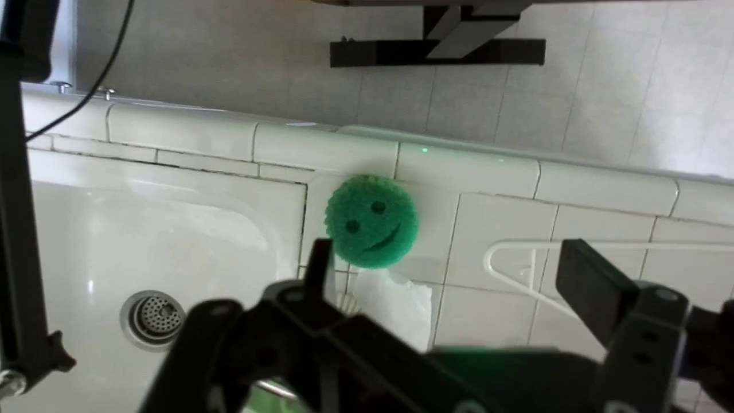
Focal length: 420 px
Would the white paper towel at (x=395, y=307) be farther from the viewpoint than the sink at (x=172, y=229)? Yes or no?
No.

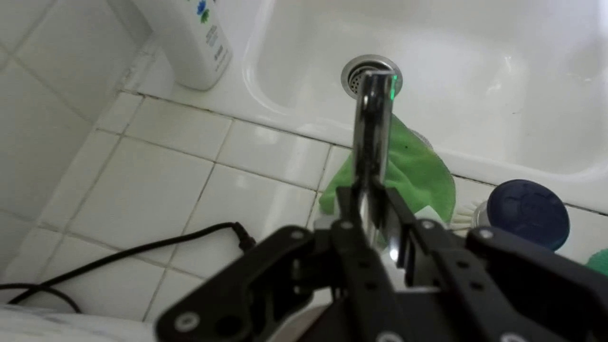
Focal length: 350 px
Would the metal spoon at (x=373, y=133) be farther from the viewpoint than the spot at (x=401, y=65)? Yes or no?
No.

